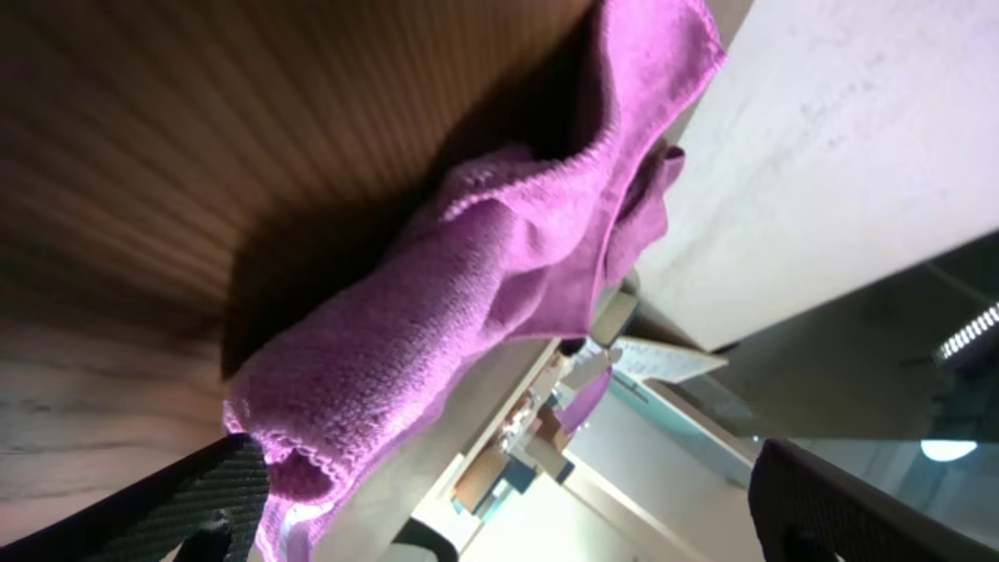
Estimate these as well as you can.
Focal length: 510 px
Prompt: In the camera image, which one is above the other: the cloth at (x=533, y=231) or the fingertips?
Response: In the camera image, the cloth at (x=533, y=231) is above the fingertips.

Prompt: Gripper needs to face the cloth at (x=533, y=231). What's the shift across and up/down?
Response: 0.4 in to the right and 0.4 in up, then it's aligned.

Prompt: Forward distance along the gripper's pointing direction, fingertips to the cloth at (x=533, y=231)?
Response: About 3.6 in.

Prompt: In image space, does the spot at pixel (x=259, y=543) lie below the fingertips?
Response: Yes.

